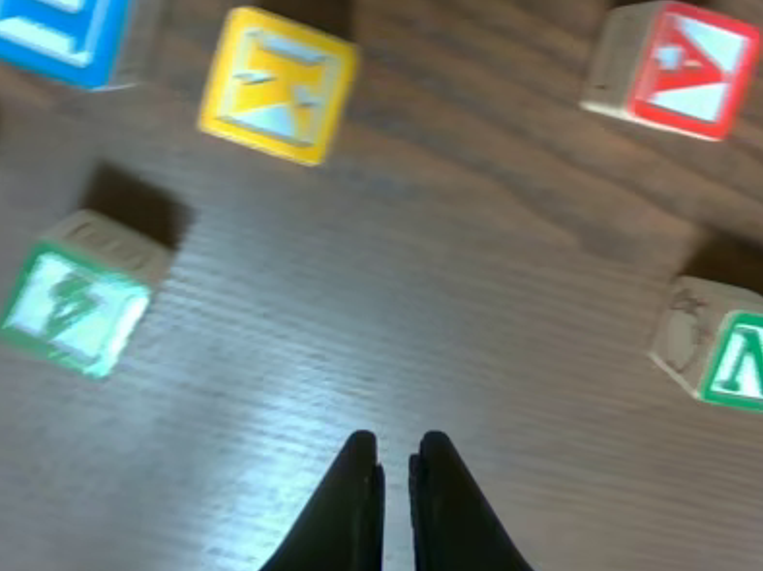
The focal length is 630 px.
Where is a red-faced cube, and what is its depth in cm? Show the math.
Pixel: (678, 51)
Edges: (599, 47), (746, 86)
Apparent span = sqrt((746 - 599)^2 + (86 - 47)^2) = 152 px
Real span: about 4.0 cm
Depth = focal length * real span / apparent span = 630 * 4.0 / 152 = 16.6 cm
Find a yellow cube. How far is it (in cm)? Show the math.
Pixel: (285, 66)
Edges: (214, 64), (342, 107)
Apparent span = sqrt((342 - 214)^2 + (107 - 64)^2) = 135 px
Real span: about 3.1 cm
Depth = focal length * real span / apparent span = 630 * 3.1 / 135 = 14.5 cm
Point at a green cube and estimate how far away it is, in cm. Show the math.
Pixel: (91, 275)
Edges: (51, 358), (118, 225)
Apparent span = sqrt((118 - 51)^2 + (358 - 225)^2) = 149 px
Real span: about 4.0 cm
Depth = focal length * real span / apparent span = 630 * 4.0 / 149 = 16.9 cm
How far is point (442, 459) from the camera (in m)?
0.081
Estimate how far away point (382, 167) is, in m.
0.187
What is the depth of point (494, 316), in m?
0.205
